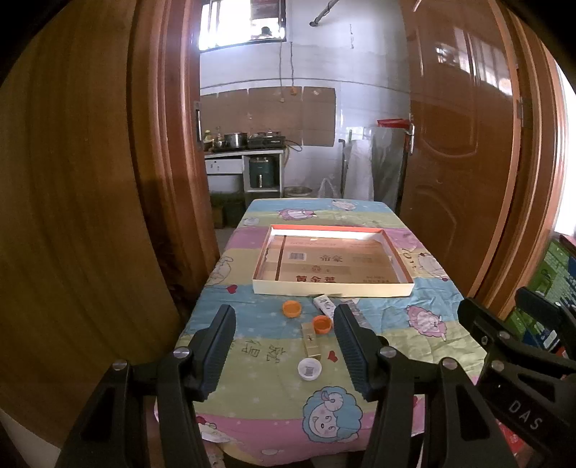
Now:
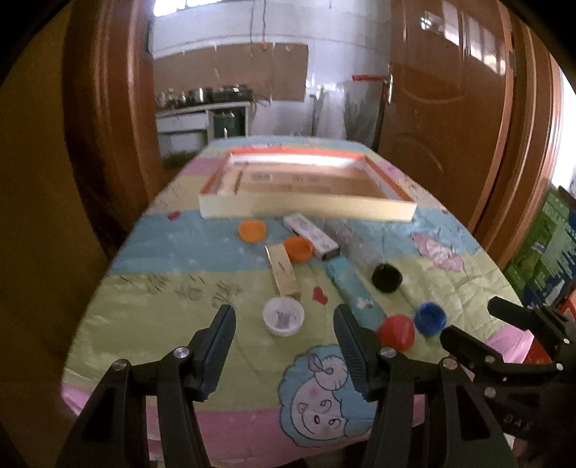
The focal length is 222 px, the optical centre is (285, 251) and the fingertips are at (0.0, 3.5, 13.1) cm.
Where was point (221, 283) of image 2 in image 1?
[272, 346]
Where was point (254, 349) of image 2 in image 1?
[291, 386]
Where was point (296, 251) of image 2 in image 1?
[320, 326]
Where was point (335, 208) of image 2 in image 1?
[350, 291]
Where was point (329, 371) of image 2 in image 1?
[332, 401]
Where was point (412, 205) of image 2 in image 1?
[410, 284]
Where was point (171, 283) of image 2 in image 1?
[238, 344]
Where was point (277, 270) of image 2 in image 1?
[307, 340]
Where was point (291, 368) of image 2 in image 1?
[311, 397]
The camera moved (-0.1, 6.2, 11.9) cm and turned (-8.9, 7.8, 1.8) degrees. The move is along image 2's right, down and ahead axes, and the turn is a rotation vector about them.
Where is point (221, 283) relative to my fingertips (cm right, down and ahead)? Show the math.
In image 1: (272, 346)
Lens distortion: too large to triangulate
Depth: about 19.3 cm
Right of the camera: about -5.8 cm
Down from the camera: about 2.9 cm
Offset = (right, down, depth) - fingertips = (-5.8, 2.9, 19.3) - (0.0, 3.5, 13.1) = (-5.8, -0.6, 6.2) cm
Is that point where the fingertips would close? no
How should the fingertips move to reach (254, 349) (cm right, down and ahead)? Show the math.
In image 1: (291, 386)
Lens distortion: too large to triangulate
Depth: about 14.8 cm
Right of the camera: about -2.3 cm
Down from the camera: about 7.0 cm
Offset = (right, down, depth) - fingertips = (-2.3, 7.0, 14.8) - (0.0, 3.5, 13.1) = (-2.3, 3.5, 1.7) cm
Is that point where the fingertips would close? no
